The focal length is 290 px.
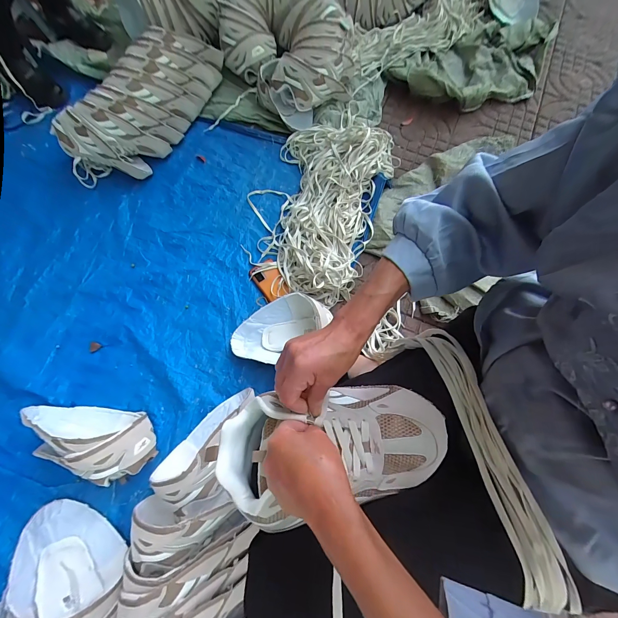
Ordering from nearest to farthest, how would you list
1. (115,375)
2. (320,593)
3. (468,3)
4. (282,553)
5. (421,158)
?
(320,593) → (282,553) → (115,375) → (421,158) → (468,3)

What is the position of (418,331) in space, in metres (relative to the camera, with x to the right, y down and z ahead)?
(0.288, 0.058, 0.772)

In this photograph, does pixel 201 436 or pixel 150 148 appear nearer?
pixel 201 436

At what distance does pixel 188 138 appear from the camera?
3.115 ft

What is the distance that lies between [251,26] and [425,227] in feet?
2.992

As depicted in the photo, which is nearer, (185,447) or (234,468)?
(234,468)

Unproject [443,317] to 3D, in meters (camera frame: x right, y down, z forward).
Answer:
(0.346, 0.021, 0.751)

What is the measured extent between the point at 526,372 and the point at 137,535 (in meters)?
0.636

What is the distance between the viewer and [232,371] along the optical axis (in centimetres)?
71.4

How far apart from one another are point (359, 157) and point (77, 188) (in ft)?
2.747

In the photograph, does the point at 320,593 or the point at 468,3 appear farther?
the point at 468,3

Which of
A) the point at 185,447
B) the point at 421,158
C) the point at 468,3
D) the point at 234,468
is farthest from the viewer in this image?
the point at 468,3

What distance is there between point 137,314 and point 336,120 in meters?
0.817

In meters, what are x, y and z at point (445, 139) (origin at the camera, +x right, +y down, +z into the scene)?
(0.457, -0.571, 0.986)

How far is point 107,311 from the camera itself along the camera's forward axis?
76.9cm

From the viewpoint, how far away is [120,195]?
87.9 centimetres

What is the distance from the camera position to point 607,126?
0.616ft

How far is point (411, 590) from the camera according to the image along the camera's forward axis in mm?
178

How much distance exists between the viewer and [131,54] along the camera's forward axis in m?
0.818

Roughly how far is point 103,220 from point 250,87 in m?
0.642

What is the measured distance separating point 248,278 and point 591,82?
4.799 feet

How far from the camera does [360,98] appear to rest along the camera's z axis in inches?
39.53

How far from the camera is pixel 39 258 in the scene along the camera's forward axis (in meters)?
0.812
